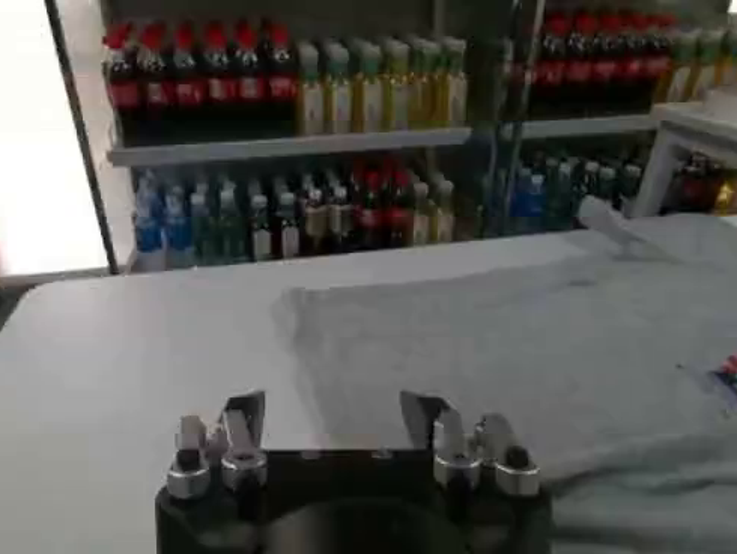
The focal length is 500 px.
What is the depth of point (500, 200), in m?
1.256
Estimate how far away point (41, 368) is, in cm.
38.0
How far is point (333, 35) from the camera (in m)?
1.381
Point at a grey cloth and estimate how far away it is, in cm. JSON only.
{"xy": [578, 345], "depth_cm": 38.6}
